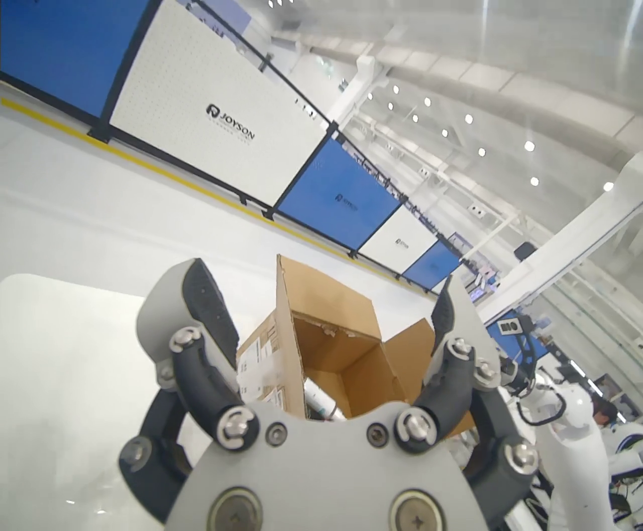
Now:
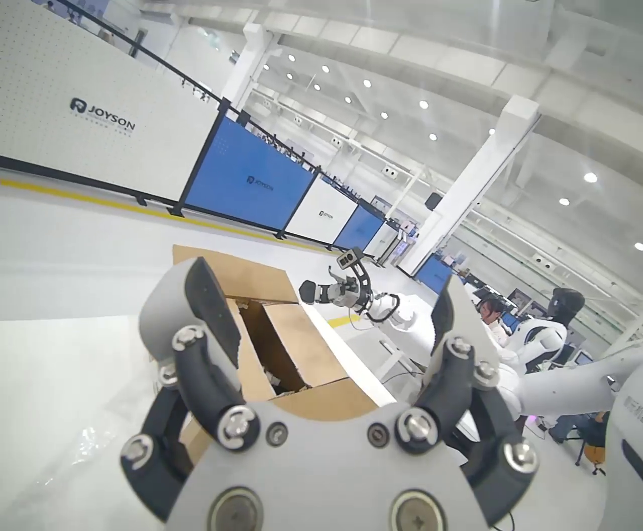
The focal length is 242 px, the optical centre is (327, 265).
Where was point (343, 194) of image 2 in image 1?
[424, 226]
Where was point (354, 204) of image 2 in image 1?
[434, 238]
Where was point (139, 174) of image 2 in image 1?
[245, 177]
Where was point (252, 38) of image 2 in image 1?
[363, 69]
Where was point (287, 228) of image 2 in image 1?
[361, 249]
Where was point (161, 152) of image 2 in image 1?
[267, 161]
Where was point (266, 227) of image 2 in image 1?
[342, 244]
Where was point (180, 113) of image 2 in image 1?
[291, 129]
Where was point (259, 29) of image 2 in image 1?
[372, 61]
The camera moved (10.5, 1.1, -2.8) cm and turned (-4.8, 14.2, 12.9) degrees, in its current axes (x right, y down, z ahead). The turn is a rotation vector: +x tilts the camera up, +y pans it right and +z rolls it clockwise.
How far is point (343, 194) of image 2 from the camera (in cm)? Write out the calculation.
Same point in image 1: (424, 226)
Lens distortion: small
With the camera's turn undone = (424, 226) rotated by (4.8, -14.2, -12.9) degrees = (348, 194)
Parallax in x = 348 - 343 = 5 px, too small to triangulate
Depth ≈ 413.8 cm
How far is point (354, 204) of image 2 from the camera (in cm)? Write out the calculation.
Same point in image 1: (434, 238)
Lens distortion: small
With the camera's turn undone = (434, 238) rotated by (4.8, -14.2, -12.9) degrees = (359, 204)
Parallax in x = 359 - 354 = 5 px, too small to triangulate
Depth ≈ 458.1 cm
